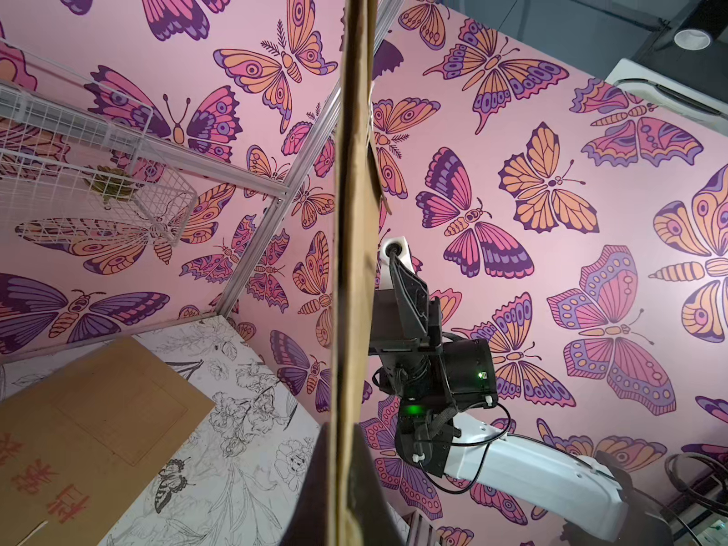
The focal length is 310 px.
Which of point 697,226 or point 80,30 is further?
point 697,226

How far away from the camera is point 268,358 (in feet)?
2.93

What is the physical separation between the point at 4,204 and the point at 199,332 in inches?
18.58

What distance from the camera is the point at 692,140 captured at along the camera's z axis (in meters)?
0.58

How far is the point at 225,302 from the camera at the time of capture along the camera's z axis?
35.56 inches

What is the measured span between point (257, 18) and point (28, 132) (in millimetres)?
378

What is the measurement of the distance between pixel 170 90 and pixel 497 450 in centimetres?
66.2

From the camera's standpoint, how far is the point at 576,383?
0.65 m

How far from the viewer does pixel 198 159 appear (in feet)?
1.72

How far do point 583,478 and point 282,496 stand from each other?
19.55 inches

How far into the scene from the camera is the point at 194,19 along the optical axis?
17.14 inches

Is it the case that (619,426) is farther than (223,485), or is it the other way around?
(619,426)

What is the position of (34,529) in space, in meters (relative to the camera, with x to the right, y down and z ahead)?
(-0.400, 0.293, 0.348)

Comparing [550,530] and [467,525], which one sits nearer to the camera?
[550,530]

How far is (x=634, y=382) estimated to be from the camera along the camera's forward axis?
622mm

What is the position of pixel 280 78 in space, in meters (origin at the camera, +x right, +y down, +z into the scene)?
(-0.176, -0.378, 0.621)

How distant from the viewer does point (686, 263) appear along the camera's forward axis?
58.9 centimetres

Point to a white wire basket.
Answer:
(39, 156)
